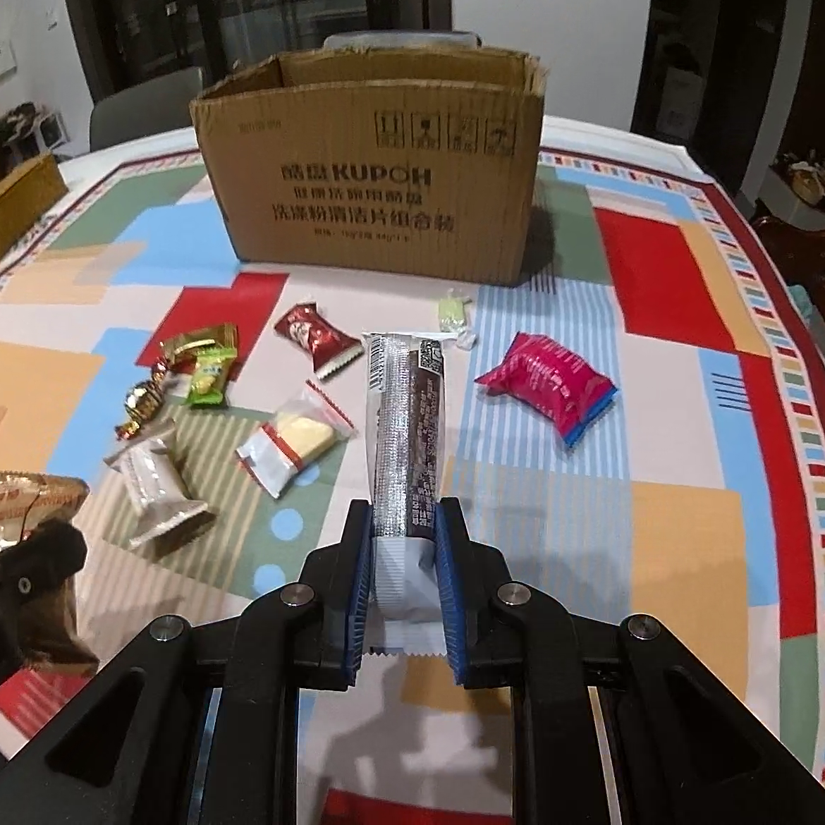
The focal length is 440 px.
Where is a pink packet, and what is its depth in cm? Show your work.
Pixel: (539, 371)
Endpoints: (532, 406), (569, 350)
Apparent size = √((569 − 532)² + (406 − 350)²) = 67 px
Physical size ≈ 3.7 cm
Depth = focal length × physical size ÷ apparent size = 440 × 3.7 ÷ 67 = 24.3 cm
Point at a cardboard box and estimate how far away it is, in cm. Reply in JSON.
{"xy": [374, 158], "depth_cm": 24.0}
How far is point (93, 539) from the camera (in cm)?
20.4
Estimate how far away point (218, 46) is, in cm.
116.0
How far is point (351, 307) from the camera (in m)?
0.302
